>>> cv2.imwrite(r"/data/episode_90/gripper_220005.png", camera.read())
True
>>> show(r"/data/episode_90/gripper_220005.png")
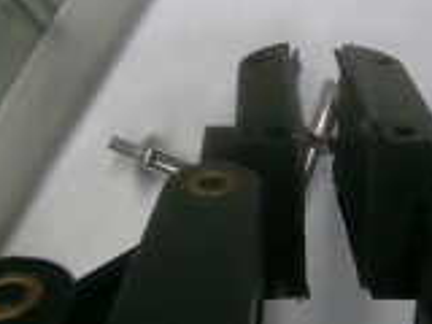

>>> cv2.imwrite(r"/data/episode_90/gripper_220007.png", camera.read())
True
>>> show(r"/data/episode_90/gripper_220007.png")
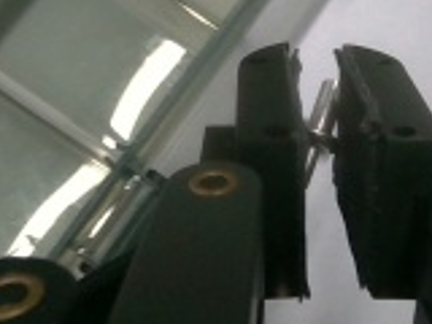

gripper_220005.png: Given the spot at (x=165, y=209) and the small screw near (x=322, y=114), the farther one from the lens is the small screw near (x=322, y=114).
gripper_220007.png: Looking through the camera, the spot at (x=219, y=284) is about 63 mm away.
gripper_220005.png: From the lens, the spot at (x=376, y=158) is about 81 mm away.
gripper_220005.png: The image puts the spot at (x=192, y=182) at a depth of 81 mm.
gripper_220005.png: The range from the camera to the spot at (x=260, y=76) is 99 mm.
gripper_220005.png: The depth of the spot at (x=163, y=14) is 118 mm.
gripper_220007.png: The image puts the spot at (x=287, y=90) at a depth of 96 mm.
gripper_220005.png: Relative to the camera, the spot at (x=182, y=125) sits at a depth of 117 mm.
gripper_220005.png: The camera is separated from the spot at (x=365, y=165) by 85 mm.
